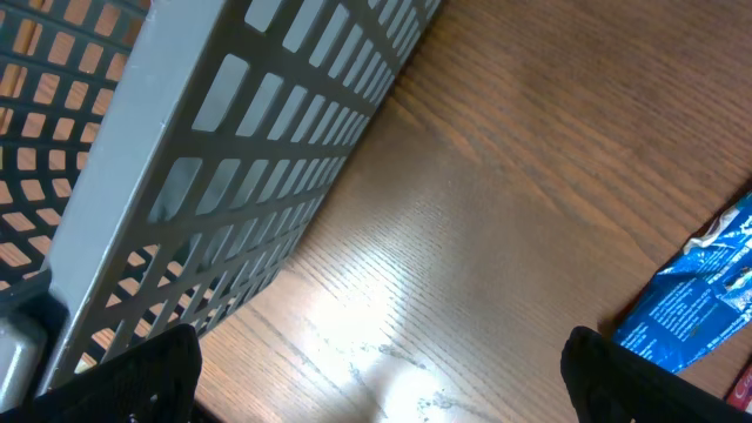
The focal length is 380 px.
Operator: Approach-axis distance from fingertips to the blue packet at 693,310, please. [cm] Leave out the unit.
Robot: 14.5
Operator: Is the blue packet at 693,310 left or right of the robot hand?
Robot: right
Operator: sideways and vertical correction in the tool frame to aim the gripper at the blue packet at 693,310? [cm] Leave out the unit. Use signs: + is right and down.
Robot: 23.0, 11.3
